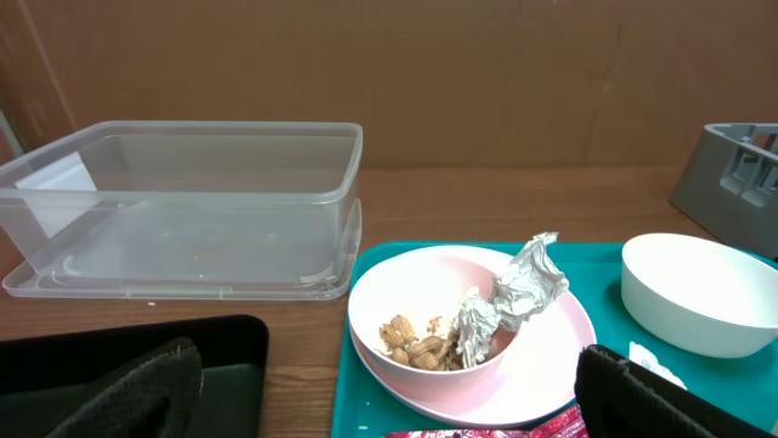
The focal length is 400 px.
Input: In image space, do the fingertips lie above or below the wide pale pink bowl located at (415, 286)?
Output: In the photo, the fingertips are below the wide pale pink bowl located at (415, 286).
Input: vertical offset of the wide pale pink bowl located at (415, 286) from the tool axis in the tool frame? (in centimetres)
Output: Go 12 cm down.
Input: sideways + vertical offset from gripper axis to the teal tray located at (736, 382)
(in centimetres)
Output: It's 25 cm right and 16 cm down.
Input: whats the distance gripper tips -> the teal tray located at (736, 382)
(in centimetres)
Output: About 32 cm straight-line.
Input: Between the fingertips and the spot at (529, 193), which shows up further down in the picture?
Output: In the picture, the fingertips appear further down.
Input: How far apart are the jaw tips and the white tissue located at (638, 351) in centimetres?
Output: 27 cm away.
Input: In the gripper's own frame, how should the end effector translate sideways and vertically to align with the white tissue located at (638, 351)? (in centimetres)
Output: You'd move 18 cm right and 14 cm down.
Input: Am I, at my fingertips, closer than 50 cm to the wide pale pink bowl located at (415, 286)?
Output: yes
